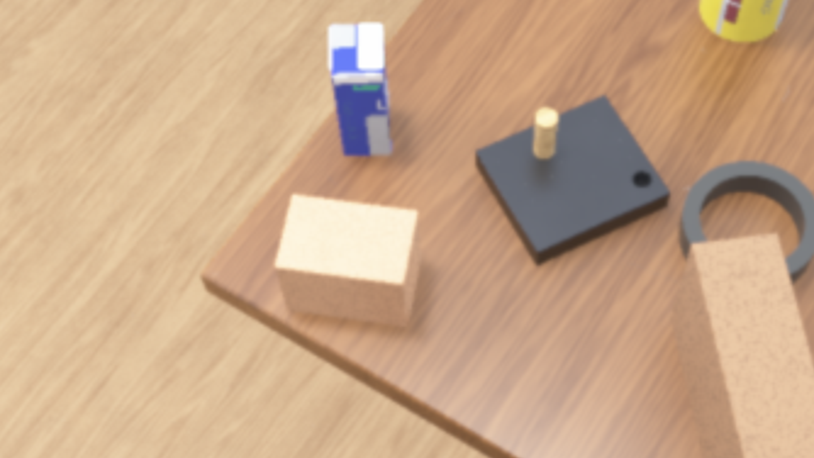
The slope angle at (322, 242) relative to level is 0 deg.
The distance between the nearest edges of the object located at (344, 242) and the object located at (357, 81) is 7.7 cm.
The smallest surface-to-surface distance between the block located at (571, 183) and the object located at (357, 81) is 6.5 cm.
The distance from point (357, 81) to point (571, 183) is 17.4 cm.
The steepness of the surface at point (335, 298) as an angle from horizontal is 90 deg.
